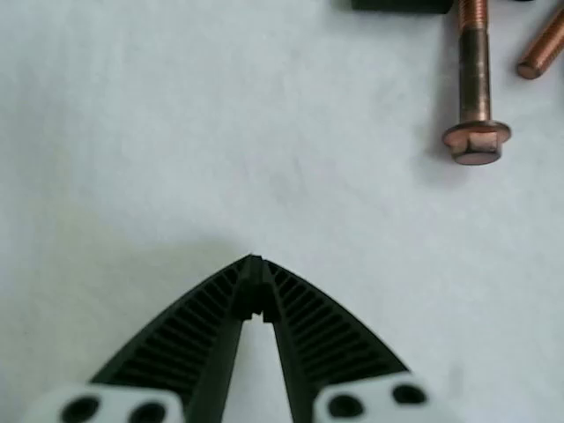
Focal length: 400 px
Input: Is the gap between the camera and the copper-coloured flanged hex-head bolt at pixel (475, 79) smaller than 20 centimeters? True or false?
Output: true
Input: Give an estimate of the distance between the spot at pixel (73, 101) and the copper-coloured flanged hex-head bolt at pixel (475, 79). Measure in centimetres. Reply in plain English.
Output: Close to 14.9 centimeters.
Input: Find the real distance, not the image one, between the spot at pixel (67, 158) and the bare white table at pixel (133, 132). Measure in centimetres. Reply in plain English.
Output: Roughly 2.7 centimeters.
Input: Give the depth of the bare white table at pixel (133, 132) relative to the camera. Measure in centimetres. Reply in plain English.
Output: Close to 15.1 centimeters.
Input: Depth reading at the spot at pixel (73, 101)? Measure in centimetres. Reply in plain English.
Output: Roughly 15.4 centimeters from the viewpoint.
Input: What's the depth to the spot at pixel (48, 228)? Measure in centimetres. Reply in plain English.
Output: The camera is 14.7 centimeters from the spot at pixel (48, 228).
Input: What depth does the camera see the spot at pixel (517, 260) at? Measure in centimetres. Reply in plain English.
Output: 13.7 centimeters from the camera.
